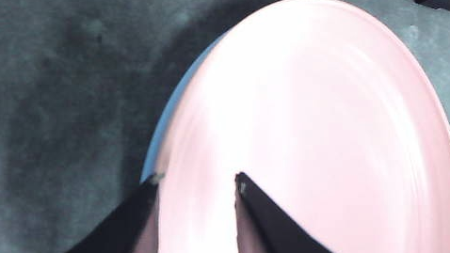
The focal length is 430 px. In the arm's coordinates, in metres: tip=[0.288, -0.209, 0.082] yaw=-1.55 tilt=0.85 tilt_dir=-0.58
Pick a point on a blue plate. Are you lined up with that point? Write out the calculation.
Blue plate: pixel (160, 132)
Going straight down, the gripper lands at: (122, 197)
Gap right in the image ≈ -0.005 m, ignoring height (the point only appears right of the landing spot because of the viewpoint)
Gap up in the image ≈ 0.019 m
Image right, in the arm's axes = (cos(yaw), sin(yaw)) = (cos(-1.55), sin(-1.55)) = (0.021, -1.000)
Image up, in the arm's axes = (-sin(yaw), cos(yaw)) = (1.000, 0.021)
Move = gap right * image right + gap up * image up = -0.005 * (0.021, -1.000) + 0.019 * (1.000, 0.021) = (0.019, 0.005) m
Goal = tip + move = (0.288, -0.209) + (0.019, 0.005) = (0.307, -0.204) m
Distance to move = sqrt(0.019^2 + 0.005^2) = 0.01965 m
Lined up (within 0.02 m)? 0.01965 < 0.02, so yes
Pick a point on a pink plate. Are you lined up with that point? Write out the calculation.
Pink plate: pixel (314, 141)
Going straight down, the gripper lands at: (122, 197)
Gap right in the image ≈ 0.099 m
Gap up in the image ≈ 0.030 m
Image right, in the arm's axes = (cos(yaw), sin(yaw)) = (cos(-1.55), sin(-1.55)) = (0.021, -1.000)
Image up, in the arm's axes = (-sin(yaw), cos(yaw)) = (1.000, 0.021)
Move = gap right * image right + gap up * image up = 0.099 * (0.021, -1.000) + 0.030 * (1.000, 0.021) = (0.032, -0.098) m
Goal = tip + move = (0.288, -0.209) + (0.032, -0.098) = (0.320, -0.307) m
Distance to move = sqrt(0.032^2 + (-0.098)^2) = 0.103 m
Lined up (within 0.02 m)? 0.103 >= 0.02, so no
